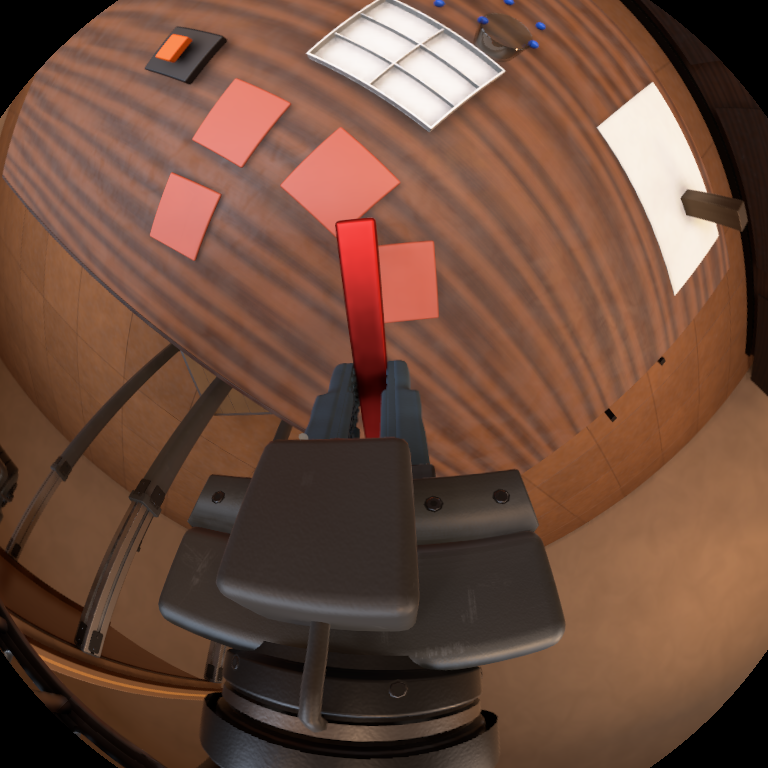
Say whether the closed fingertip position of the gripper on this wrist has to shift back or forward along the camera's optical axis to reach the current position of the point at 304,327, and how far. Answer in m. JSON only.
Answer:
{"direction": "forward", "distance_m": 0.240}

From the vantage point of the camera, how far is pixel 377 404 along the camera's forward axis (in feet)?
0.528

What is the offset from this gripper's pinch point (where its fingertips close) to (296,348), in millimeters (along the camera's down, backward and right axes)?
(-54, -259, -129)

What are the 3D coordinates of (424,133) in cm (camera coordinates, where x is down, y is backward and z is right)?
(-30.7, -24.6, 5.0)

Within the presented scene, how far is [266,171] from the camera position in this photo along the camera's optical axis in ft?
0.883

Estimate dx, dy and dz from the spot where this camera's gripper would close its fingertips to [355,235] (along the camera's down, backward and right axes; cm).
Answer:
(-6.4, 4.8, -0.6)

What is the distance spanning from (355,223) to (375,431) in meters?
0.119

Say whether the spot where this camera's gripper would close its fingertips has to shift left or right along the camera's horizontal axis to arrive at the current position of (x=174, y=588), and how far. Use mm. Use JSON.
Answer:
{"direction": "left", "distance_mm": 45}

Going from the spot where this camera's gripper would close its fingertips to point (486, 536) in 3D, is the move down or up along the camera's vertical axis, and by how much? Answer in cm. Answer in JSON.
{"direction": "down", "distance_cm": 3.6}

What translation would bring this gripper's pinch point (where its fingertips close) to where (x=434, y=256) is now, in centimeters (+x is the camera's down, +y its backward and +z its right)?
(-16.4, -17.7, 7.1)

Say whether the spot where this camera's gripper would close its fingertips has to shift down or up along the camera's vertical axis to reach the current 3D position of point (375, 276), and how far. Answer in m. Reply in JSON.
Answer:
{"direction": "up", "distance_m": 0.048}

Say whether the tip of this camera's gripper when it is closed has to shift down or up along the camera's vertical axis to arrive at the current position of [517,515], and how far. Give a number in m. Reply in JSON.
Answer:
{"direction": "down", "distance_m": 0.033}

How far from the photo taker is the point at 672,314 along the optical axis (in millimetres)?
351

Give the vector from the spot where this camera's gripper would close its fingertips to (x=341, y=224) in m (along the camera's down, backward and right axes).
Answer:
(-0.068, 0.051, -0.012)

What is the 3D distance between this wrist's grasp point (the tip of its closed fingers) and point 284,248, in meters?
0.281

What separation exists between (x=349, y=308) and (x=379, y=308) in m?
0.014

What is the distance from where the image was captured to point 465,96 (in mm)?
208

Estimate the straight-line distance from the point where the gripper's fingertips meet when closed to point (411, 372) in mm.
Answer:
287

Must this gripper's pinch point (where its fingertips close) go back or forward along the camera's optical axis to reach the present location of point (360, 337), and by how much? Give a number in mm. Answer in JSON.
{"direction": "back", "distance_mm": 20}
